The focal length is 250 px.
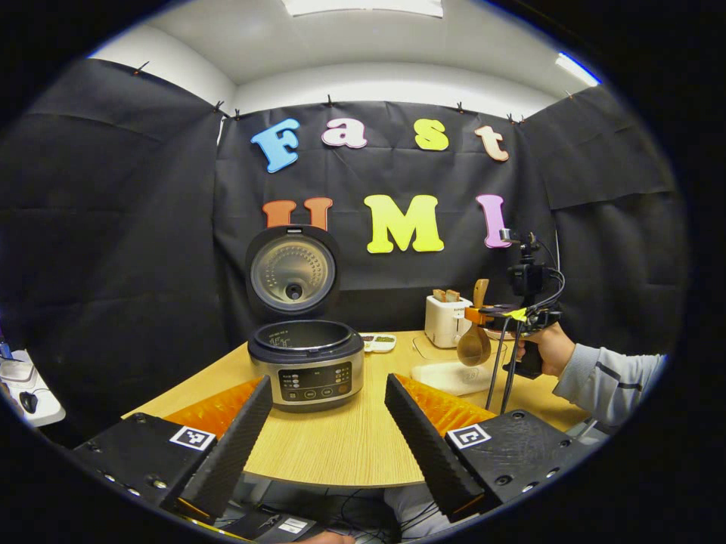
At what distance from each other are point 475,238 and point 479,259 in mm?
112

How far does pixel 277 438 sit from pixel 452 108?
5.538 feet

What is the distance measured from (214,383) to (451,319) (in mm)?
691

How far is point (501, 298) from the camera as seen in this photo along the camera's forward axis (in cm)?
99.5

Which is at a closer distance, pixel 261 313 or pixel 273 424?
pixel 273 424

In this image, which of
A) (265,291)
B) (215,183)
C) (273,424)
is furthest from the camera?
(215,183)

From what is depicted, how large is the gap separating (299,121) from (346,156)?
37.5 cm

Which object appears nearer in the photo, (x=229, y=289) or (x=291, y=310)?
(x=291, y=310)

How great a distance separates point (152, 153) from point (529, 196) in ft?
5.713

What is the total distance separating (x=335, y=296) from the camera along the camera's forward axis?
0.580 meters

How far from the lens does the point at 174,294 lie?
29.51 inches

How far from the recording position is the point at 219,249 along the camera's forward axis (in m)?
0.996

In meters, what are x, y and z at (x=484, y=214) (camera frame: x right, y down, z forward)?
(0.584, -0.304, 1.019)

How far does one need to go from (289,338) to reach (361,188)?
0.807 metres

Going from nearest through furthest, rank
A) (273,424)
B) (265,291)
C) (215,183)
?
(273,424), (265,291), (215,183)

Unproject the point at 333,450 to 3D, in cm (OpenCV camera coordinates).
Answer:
(-3.3, 30.3, 26.4)

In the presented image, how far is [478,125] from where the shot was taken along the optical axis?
1.003 metres

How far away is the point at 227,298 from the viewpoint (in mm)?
1015

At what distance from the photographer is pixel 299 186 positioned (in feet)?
3.357

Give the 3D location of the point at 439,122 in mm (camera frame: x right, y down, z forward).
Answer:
(443, -909, 1014)

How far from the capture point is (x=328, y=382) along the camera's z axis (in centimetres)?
36.6

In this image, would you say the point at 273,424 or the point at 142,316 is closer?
the point at 273,424

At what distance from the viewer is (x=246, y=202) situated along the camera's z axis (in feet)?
3.285
